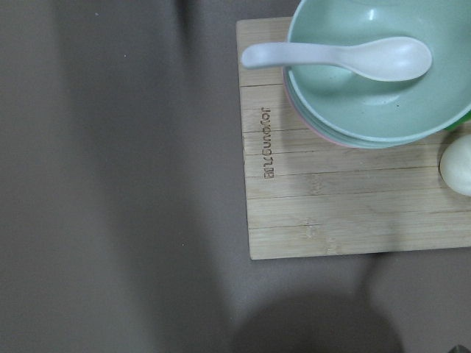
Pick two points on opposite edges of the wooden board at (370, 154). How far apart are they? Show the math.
Physical size ≈ 19.8 cm
Edges: (244, 162), (442, 151)
Apparent size = √((442 − 244)² + (162 − 151)²) = 198 px
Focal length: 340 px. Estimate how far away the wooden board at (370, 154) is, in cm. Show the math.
Depth = focal length × physical size ÷ apparent size = 340 × 19.8 ÷ 198 = 34.0 cm
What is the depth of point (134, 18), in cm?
34.4
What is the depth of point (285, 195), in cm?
34.6
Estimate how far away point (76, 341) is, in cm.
37.8
